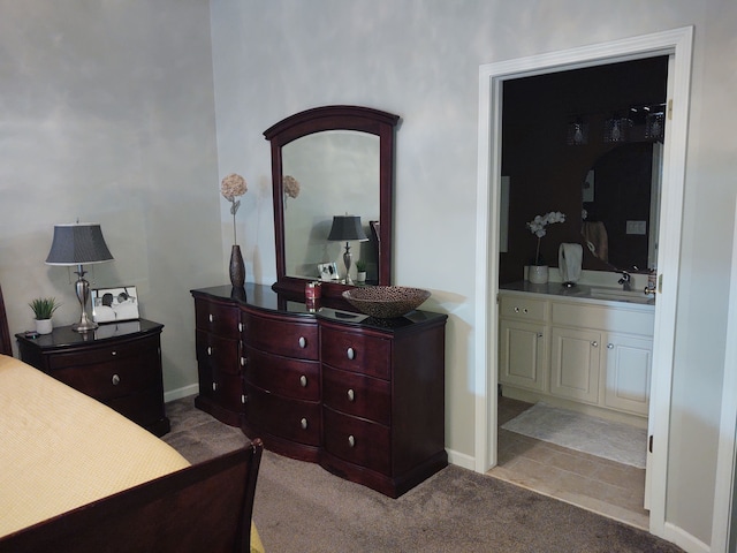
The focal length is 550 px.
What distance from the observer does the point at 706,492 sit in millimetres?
2211

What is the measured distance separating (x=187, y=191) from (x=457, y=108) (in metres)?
2.21

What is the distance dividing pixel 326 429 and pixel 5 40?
2901 millimetres

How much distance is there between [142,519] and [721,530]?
2146 mm

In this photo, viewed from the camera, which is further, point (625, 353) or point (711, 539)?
point (625, 353)

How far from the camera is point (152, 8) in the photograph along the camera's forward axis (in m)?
3.78

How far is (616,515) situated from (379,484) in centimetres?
112

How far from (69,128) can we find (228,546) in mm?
3064

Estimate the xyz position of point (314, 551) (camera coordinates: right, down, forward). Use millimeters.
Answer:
(-226, 1160, 2314)

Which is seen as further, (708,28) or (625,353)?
(625,353)

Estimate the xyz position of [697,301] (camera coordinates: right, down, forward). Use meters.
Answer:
(1.32, 0.10, 2.20)

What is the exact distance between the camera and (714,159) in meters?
2.10

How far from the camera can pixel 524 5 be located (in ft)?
8.48

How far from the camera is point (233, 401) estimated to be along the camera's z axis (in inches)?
144

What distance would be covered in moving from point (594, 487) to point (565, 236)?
2018mm

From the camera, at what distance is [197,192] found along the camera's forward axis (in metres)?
4.14

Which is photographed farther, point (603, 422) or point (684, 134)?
point (603, 422)

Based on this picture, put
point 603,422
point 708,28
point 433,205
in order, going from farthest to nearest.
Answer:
point 603,422 → point 433,205 → point 708,28

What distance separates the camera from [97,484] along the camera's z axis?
1.52 meters

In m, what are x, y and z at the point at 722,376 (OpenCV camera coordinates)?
(1.38, 0.39, 2.13)

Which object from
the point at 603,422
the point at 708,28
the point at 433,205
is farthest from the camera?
the point at 603,422

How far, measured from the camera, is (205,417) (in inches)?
150

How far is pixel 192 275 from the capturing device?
13.7 feet
